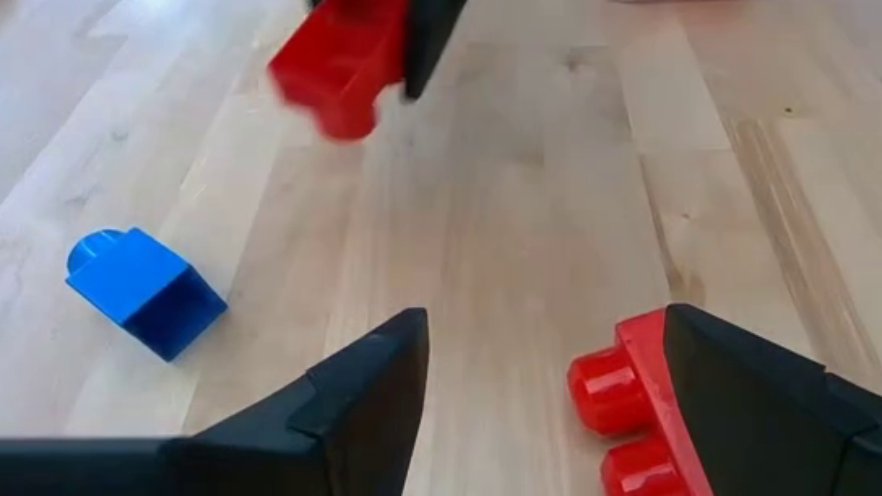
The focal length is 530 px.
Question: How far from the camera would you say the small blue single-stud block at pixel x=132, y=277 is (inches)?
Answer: 7.8 in, roughly.

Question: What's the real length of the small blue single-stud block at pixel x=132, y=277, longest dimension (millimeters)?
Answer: Looks like 61 mm.

